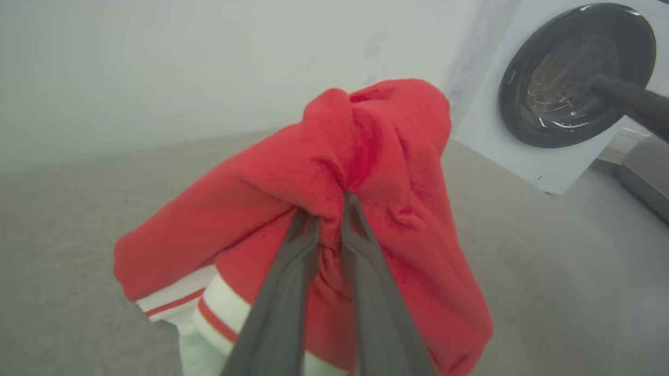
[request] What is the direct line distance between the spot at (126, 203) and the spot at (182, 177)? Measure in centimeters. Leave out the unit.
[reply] 6.5
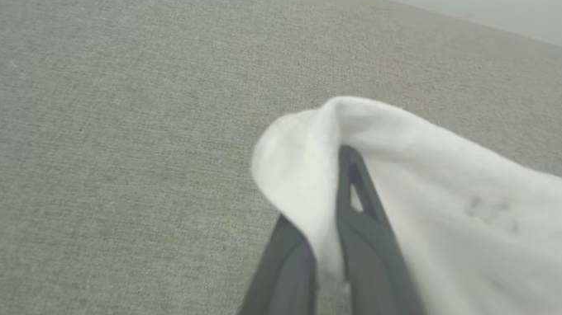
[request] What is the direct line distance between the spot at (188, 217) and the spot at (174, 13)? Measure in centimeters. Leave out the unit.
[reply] 18.9
